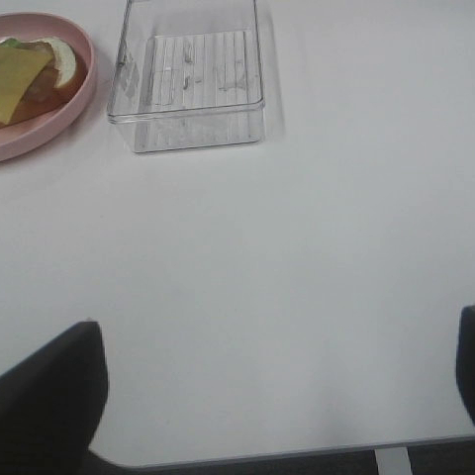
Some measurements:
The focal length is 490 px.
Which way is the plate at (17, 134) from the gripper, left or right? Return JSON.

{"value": "left"}

